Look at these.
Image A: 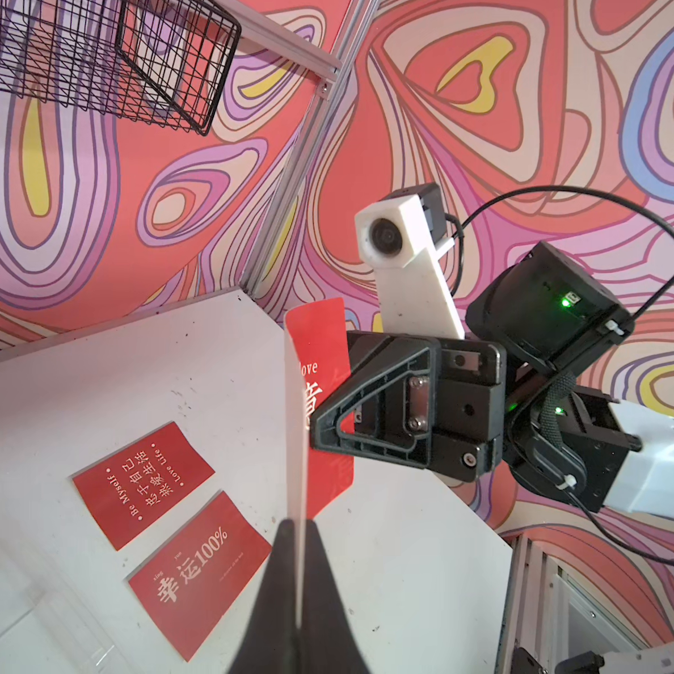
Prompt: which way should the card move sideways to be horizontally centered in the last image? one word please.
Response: Right.

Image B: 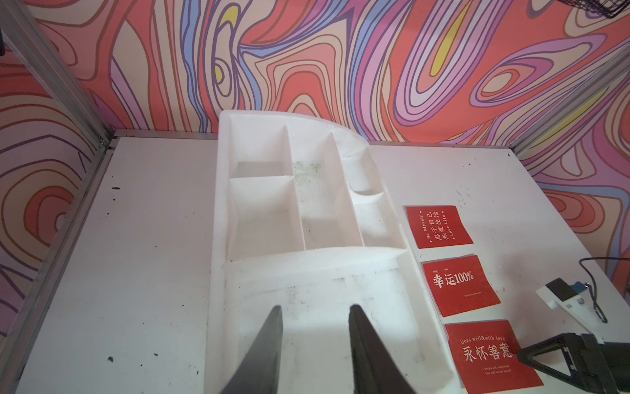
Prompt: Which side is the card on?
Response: Right.

